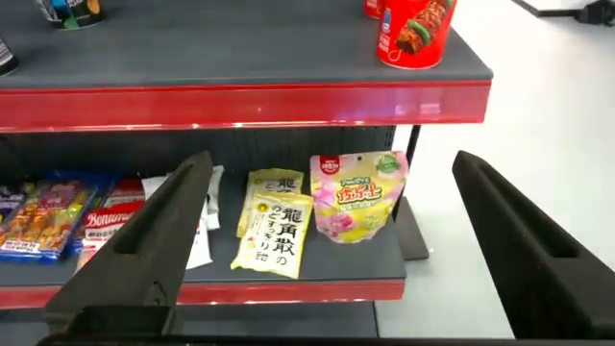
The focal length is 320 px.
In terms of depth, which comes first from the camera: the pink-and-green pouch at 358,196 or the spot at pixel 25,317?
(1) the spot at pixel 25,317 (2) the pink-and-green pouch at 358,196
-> (2) the pink-and-green pouch at 358,196
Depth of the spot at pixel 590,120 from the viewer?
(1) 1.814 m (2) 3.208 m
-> (1) 1.814 m
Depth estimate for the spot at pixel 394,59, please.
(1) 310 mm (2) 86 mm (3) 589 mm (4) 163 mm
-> (1) 310 mm
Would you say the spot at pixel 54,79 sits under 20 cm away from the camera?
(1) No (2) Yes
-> (1) No
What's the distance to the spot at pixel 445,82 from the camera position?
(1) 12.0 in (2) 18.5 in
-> (1) 12.0 in
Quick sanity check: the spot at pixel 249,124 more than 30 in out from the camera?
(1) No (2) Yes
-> (1) No
